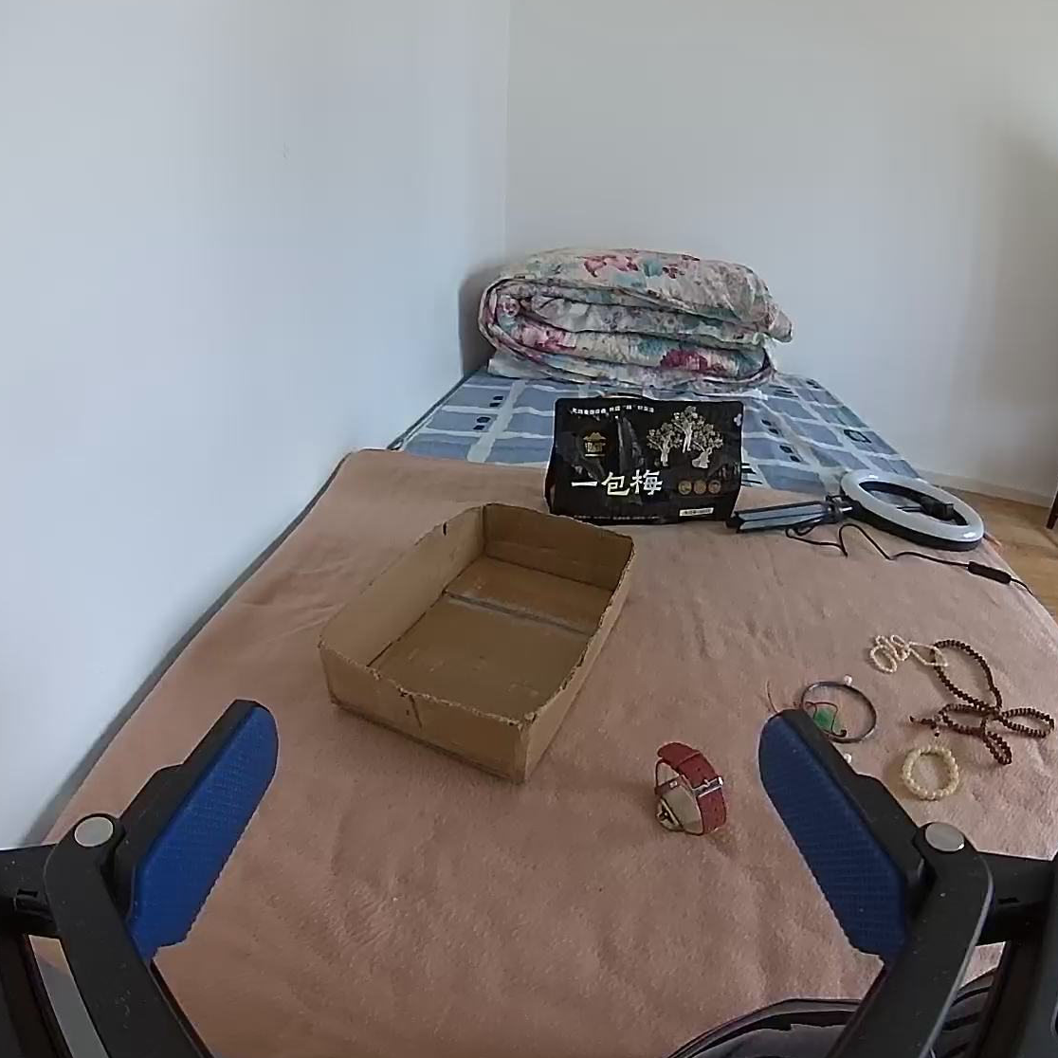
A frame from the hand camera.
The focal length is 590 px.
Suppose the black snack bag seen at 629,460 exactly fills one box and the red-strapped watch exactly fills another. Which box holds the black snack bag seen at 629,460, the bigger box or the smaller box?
the bigger box
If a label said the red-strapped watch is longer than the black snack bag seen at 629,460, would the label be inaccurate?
yes
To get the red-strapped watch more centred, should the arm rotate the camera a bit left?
no
